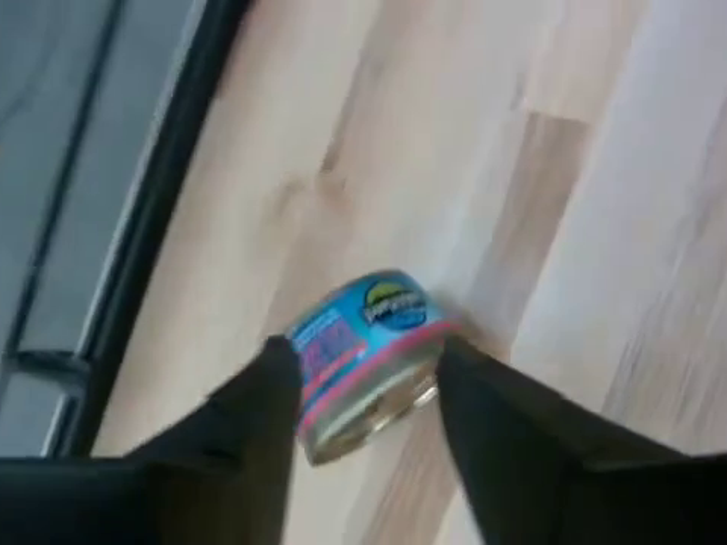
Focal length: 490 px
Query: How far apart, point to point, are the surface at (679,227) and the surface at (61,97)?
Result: 1963 millimeters.
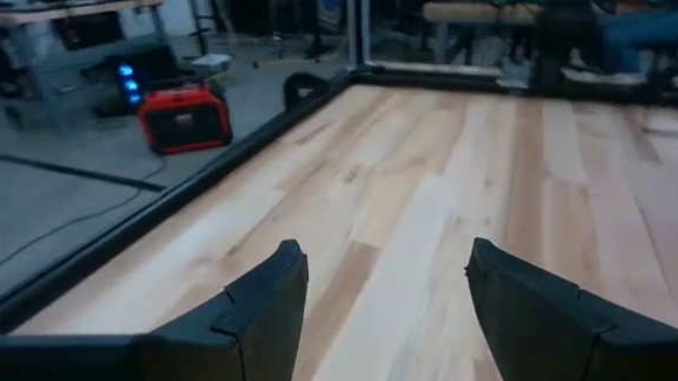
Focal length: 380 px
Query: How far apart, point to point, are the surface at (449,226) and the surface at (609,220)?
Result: 145 millimeters.
